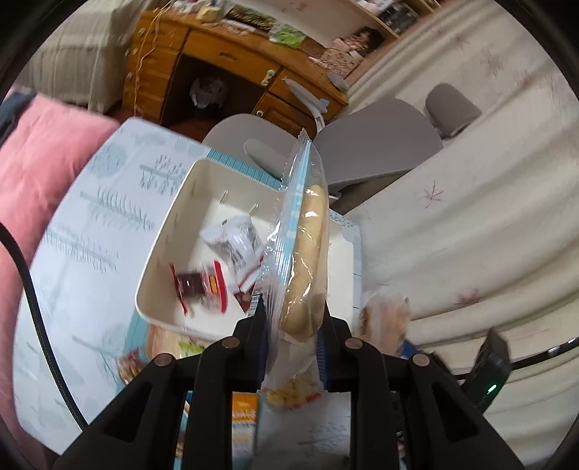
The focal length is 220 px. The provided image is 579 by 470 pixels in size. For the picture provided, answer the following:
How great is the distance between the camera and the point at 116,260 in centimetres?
26.8

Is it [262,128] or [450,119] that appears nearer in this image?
[450,119]

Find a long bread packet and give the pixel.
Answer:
[302, 260]

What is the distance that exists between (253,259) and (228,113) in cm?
152.4

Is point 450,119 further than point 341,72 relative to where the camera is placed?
No

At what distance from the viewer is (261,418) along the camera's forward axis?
29.3 centimetres

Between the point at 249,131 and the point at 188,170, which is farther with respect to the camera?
the point at 249,131

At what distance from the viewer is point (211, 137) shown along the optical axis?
0.71 meters

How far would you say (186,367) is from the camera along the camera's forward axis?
0.220 feet

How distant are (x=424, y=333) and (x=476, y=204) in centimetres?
28.3

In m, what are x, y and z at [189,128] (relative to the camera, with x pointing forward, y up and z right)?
(1.219, 0.770, -0.648)

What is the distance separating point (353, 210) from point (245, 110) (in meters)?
1.26

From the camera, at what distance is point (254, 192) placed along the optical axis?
14.83 inches

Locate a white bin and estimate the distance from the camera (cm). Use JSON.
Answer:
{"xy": [159, 253], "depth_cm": 25.1}

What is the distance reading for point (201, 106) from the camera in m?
1.19

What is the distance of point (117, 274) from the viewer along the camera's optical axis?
10.36 inches

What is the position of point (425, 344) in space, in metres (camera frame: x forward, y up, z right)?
(0.324, -0.182, 0.251)

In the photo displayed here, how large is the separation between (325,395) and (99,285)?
45.1 cm

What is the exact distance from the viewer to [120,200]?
29.8cm
